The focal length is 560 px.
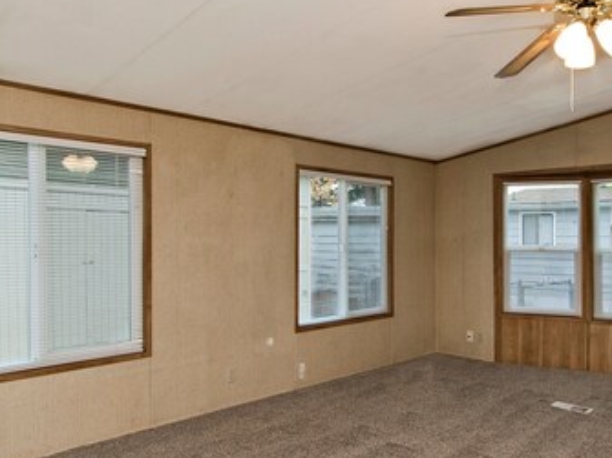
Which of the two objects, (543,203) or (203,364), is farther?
(543,203)

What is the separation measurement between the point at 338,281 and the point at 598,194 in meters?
2.79

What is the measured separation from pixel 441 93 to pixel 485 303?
9.09 feet

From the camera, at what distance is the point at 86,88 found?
3.84 m

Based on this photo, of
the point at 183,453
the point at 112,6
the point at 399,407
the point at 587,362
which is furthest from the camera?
the point at 587,362

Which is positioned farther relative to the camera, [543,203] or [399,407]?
[543,203]

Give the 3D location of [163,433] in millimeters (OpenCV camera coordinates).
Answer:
(-955, 1431, 4079)

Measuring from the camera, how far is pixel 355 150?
5.66 meters

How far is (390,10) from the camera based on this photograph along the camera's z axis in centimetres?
282

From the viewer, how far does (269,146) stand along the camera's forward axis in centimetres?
496

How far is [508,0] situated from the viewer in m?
2.76

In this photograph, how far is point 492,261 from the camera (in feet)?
19.3

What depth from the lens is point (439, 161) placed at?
21.2ft

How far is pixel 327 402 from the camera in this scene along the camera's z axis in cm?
464

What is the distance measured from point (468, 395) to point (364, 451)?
1522mm

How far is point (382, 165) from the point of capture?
234 inches

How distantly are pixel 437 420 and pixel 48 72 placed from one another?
3.41 meters

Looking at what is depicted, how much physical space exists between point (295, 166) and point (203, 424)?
7.50 feet

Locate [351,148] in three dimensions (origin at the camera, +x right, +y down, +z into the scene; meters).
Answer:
(0.49, -0.81, 5.62)

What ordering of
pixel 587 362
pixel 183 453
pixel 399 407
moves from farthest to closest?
pixel 587 362, pixel 399 407, pixel 183 453

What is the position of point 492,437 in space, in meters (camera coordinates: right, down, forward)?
(1.28, 1.44, 3.62)

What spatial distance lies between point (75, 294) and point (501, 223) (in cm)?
411

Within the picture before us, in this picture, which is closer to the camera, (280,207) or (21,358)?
(21,358)
